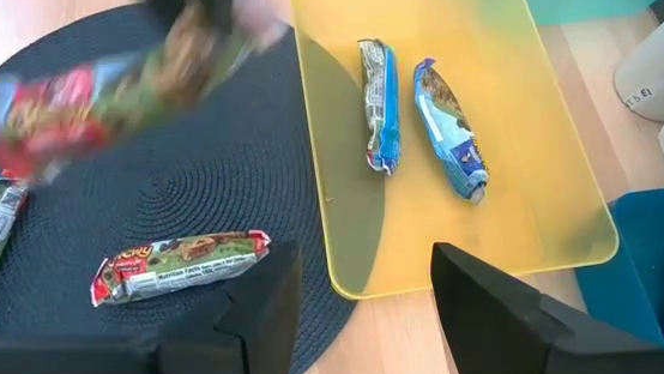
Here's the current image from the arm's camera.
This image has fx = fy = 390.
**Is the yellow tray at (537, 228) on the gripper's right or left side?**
The answer is right.

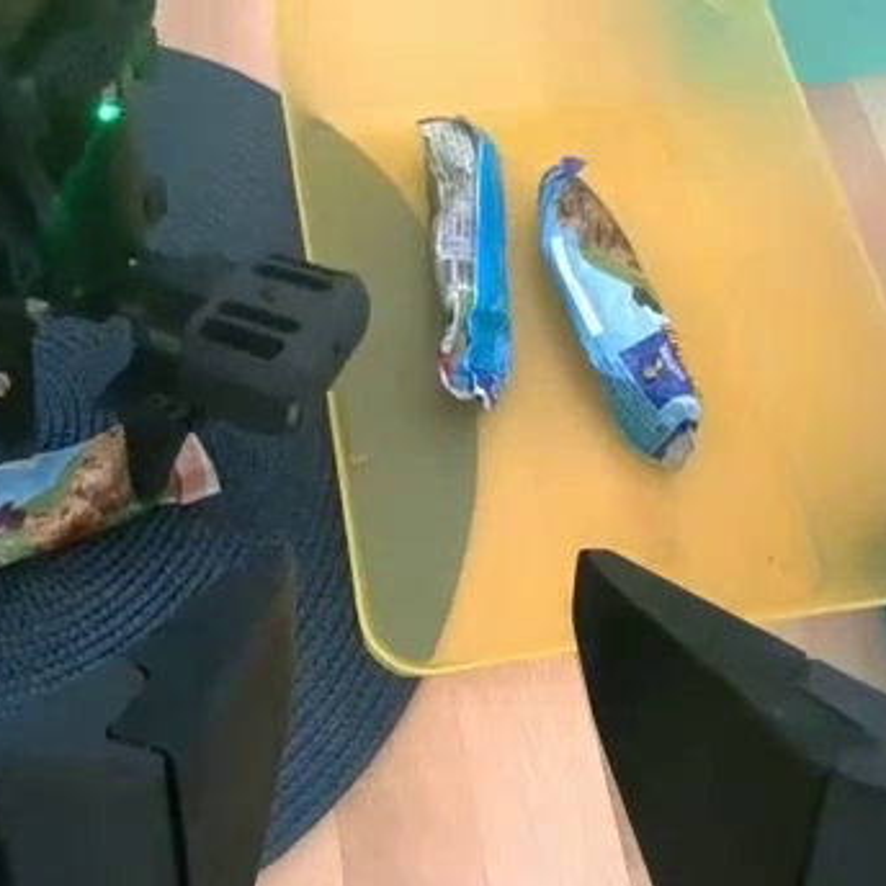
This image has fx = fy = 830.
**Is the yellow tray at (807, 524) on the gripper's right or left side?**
The answer is right.

